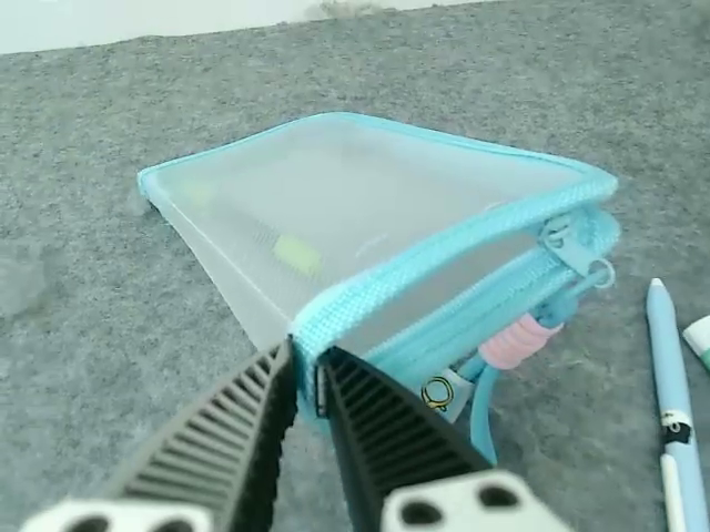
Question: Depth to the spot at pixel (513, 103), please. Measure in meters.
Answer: Approximately 0.285 meters

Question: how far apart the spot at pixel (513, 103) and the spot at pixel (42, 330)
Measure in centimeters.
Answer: Approximately 26.6 centimeters

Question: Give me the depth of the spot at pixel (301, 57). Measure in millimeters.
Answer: Approximately 318 millimeters

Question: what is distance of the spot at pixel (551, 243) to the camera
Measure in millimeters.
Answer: Approximately 140 millimeters

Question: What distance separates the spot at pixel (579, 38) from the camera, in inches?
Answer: Approximately 12.3 inches

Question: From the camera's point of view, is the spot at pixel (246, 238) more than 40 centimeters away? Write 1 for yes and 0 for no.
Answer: 0

